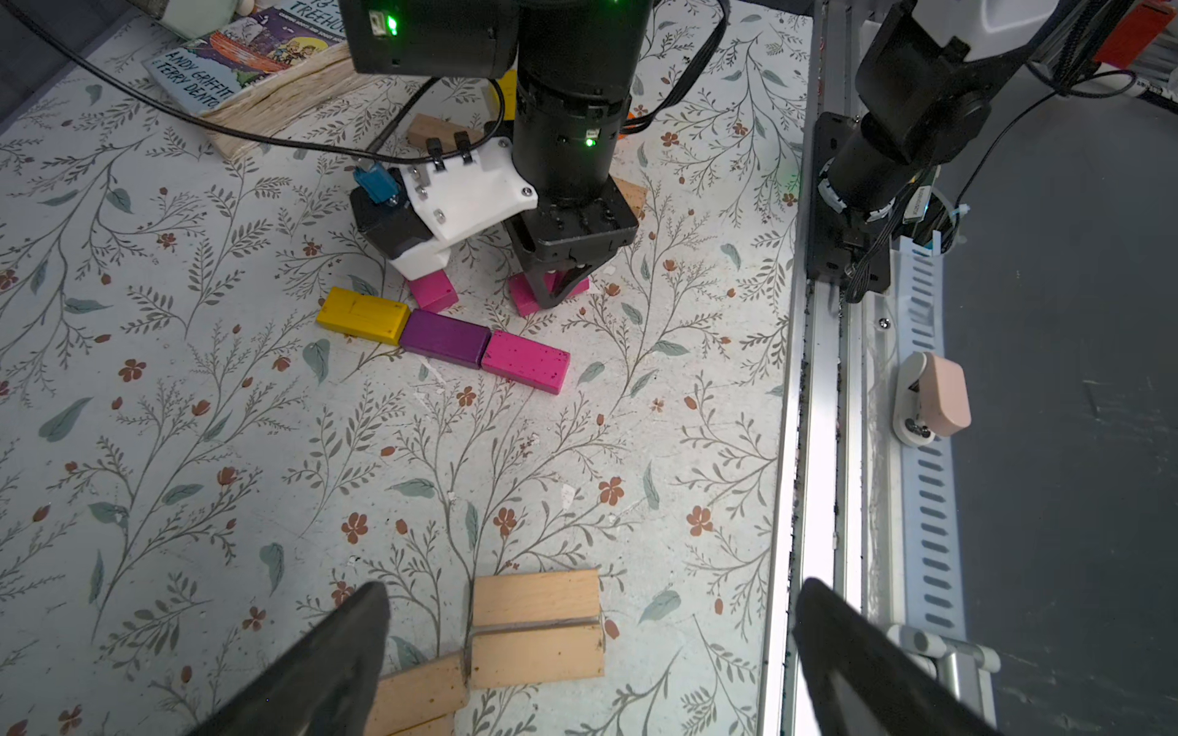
Between the magenta block @ (517, 359) and the plain tan block @ (562, 652), the one closer to the camera is the plain tan block.
At its longest, the plain tan block @ (562, 652) measures roughly 75 millimeters.
From where the picture was taken, the yellow block @ (374, 318) is about 304 millimeters away.
